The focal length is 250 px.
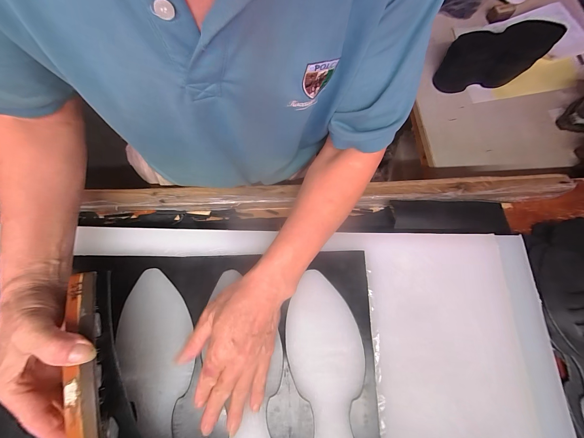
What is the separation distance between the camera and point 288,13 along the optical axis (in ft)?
0.577

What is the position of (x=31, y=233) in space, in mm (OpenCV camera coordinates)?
(-280, 16, 269)

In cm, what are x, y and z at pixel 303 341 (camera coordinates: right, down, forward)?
(1.5, 15.9, 32.4)

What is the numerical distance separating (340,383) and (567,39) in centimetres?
123.2

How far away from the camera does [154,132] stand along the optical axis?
0.891ft

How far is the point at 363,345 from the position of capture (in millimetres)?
325

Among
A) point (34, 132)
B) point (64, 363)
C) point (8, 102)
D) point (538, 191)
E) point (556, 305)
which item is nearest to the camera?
point (64, 363)

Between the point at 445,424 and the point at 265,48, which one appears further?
the point at 445,424

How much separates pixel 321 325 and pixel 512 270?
0.295 m

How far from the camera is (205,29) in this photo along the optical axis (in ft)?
0.525

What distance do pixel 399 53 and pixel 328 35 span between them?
0.077 meters

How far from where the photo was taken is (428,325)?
1.081ft

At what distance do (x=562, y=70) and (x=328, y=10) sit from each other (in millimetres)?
1112

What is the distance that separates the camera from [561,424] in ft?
1.027

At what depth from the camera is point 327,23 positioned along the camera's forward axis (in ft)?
0.620

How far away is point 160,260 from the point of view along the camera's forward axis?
352mm

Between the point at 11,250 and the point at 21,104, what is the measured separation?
5.98 inches

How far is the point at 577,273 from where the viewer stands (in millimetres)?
365

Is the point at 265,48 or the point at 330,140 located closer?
the point at 265,48

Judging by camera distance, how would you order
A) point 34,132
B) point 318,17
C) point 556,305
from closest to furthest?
point 318,17 → point 34,132 → point 556,305

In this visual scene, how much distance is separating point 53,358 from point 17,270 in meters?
0.112

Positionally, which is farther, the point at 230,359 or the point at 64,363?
the point at 230,359

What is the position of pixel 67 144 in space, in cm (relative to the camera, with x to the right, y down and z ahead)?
(-27.9, -9.3, 31.1)
